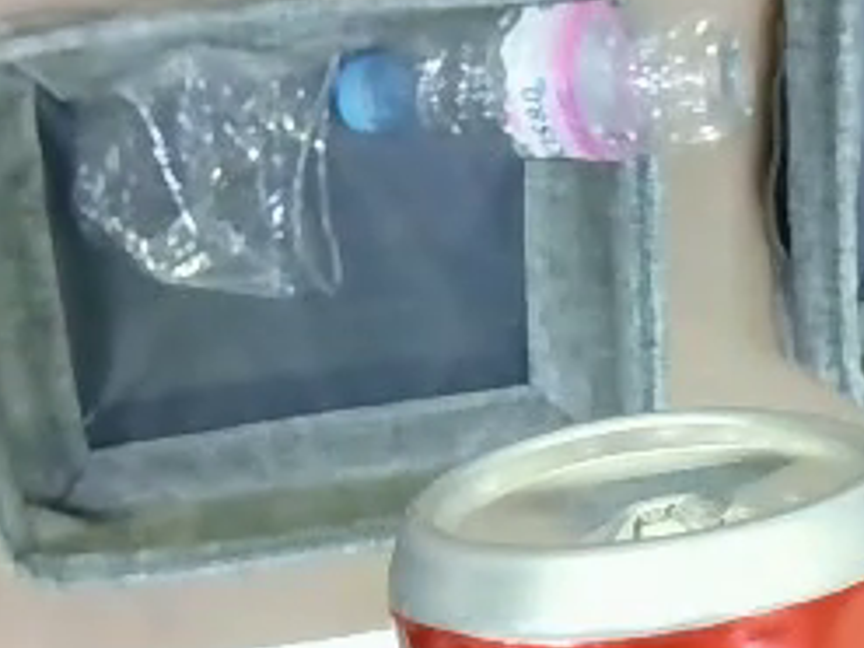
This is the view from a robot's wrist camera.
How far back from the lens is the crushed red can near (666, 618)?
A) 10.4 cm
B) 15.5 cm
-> A
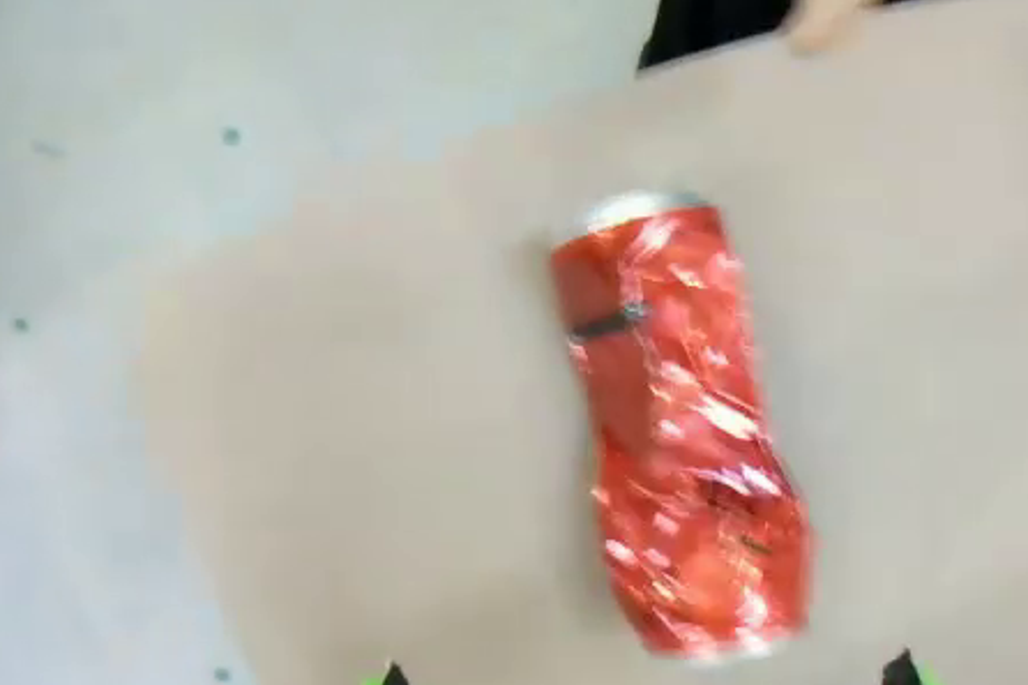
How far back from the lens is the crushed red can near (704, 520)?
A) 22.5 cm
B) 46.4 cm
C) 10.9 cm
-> A
